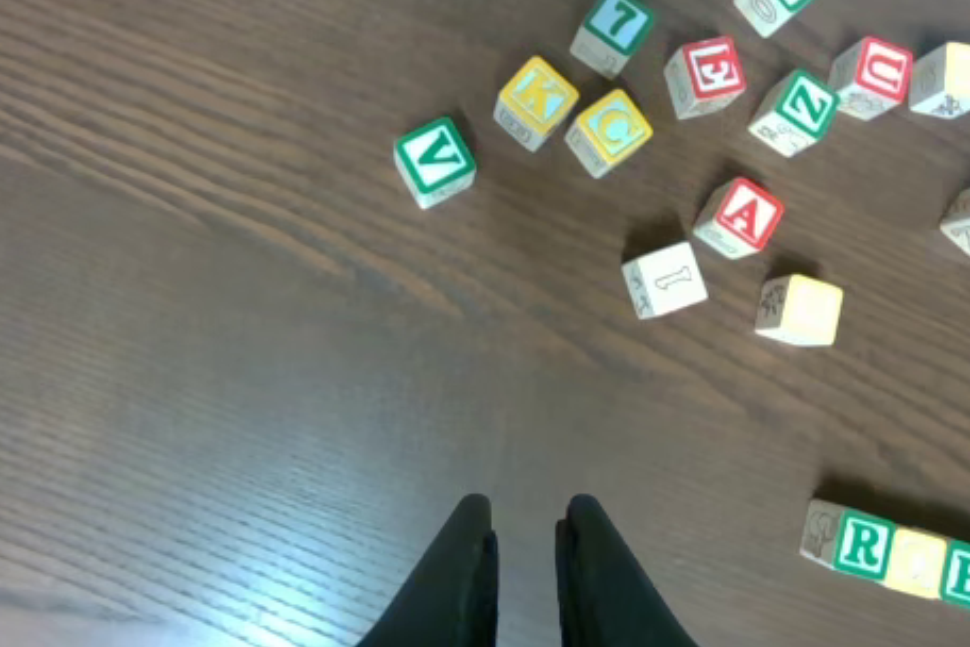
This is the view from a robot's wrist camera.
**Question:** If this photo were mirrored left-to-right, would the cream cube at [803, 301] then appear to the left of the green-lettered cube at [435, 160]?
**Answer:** yes

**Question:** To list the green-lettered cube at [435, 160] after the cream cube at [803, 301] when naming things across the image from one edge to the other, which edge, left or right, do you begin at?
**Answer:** right

